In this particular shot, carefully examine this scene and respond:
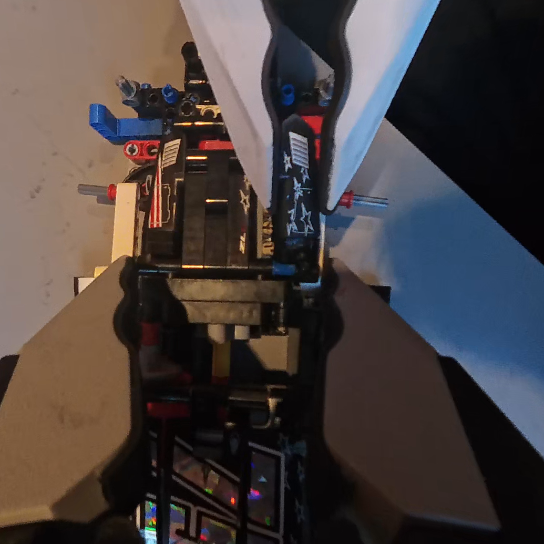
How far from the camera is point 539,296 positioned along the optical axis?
19.8cm

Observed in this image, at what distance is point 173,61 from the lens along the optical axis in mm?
201

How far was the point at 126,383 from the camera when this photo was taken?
79mm

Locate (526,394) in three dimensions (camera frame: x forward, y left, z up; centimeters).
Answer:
(19.7, -11.1, -5.6)

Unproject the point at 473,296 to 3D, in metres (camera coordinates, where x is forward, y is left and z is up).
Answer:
(0.198, -0.087, -0.013)

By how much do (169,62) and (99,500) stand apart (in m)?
0.19

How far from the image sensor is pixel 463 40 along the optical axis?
304 millimetres

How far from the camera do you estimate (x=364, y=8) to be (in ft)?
0.38

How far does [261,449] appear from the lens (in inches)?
4.97

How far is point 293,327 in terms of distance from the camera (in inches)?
5.78

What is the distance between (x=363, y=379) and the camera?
3.39 inches

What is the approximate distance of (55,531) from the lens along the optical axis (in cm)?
5.6

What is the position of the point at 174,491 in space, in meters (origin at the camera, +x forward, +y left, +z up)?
(0.126, 0.031, -0.070)
